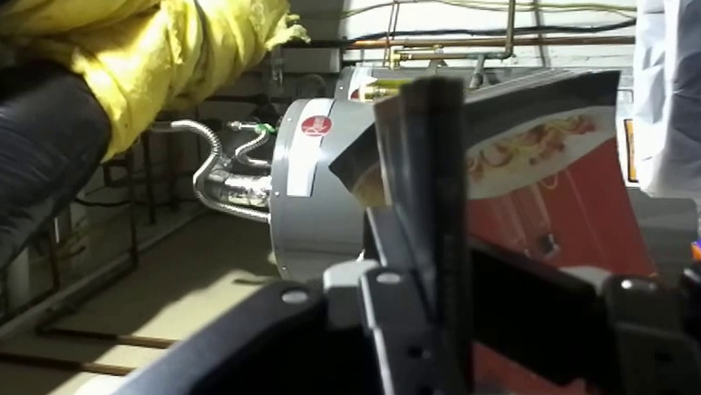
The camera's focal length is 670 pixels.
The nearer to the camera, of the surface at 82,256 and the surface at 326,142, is the surface at 326,142.
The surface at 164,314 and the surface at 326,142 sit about 0.62 metres from each other.
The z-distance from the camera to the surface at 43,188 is 1.26 metres.
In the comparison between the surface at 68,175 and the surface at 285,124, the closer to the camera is the surface at 68,175.
